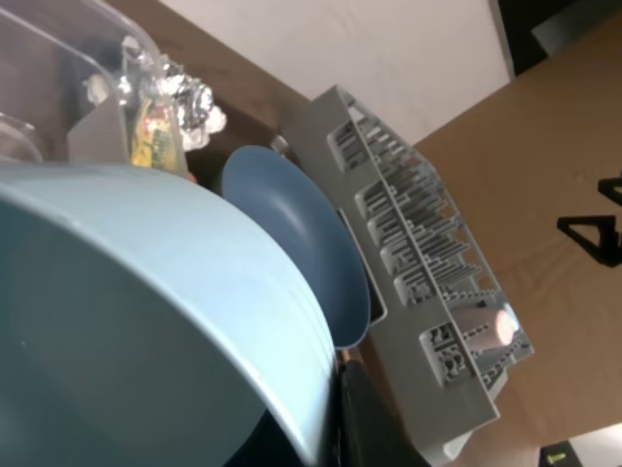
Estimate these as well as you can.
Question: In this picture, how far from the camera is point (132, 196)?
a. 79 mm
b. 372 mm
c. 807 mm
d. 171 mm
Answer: a

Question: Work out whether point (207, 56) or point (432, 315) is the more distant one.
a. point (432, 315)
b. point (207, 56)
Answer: b

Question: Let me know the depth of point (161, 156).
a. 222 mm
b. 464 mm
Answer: a

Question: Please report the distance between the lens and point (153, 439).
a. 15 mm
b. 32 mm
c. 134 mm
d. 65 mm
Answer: c

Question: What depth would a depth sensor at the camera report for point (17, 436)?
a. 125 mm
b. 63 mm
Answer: a

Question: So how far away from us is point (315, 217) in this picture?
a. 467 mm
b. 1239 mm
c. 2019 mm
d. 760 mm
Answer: a

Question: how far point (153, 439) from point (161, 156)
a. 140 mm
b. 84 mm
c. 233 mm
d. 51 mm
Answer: a

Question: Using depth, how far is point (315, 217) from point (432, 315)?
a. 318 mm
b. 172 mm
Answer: b

